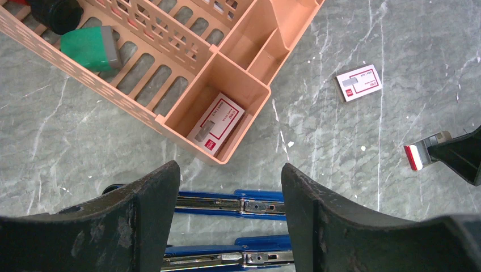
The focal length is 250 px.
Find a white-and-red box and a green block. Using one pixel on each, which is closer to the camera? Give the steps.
White-and-red box: pixel (216, 124), depth ~ 28.5 cm
Green block: pixel (87, 43), depth ~ 25.4 cm
Depths: 25.4 < 28.5
Closer to the camera: green block
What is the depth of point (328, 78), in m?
0.35
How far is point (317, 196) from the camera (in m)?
0.09
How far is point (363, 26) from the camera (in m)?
0.38
